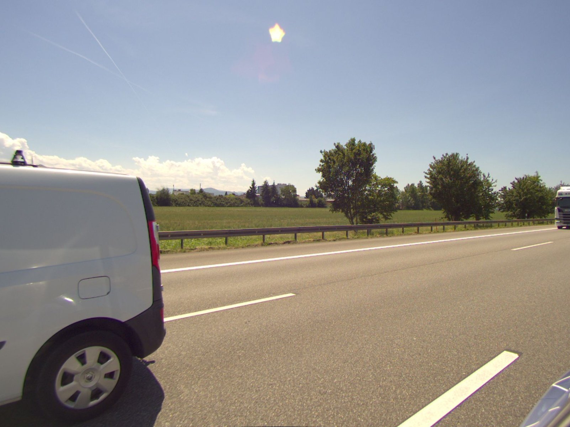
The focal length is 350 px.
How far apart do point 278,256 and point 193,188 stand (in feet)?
28.4

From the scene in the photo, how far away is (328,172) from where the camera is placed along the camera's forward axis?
2796 centimetres

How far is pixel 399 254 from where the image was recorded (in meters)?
12.1

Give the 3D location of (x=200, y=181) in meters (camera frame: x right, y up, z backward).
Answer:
(-0.85, 0.31, -3.55)

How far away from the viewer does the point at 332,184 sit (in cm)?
2851

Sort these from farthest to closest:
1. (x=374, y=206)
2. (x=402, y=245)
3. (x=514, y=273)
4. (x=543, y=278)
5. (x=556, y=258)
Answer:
(x=374, y=206) → (x=402, y=245) → (x=556, y=258) → (x=514, y=273) → (x=543, y=278)

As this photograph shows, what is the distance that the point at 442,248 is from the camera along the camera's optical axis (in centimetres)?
1398

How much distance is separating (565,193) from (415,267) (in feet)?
106

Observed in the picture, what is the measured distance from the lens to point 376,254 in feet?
39.5

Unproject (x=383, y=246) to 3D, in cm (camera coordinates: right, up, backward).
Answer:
(399, -130, -1449)

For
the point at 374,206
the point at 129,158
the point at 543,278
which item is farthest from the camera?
the point at 374,206

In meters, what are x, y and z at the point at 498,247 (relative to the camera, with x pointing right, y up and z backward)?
(8.55, -1.32, -14.28)

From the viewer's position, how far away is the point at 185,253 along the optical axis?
479 inches

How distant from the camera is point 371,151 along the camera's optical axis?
2795cm

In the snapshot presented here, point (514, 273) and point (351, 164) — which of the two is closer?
point (514, 273)

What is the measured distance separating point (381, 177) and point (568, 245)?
1713cm

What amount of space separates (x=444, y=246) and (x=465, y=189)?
94.4ft

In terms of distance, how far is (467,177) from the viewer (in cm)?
3912

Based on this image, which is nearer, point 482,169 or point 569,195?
point 569,195

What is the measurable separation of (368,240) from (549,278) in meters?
10.0

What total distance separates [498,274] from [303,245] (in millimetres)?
7900

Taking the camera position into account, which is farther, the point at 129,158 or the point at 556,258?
the point at 556,258

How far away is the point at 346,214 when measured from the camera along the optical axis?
94.7 feet
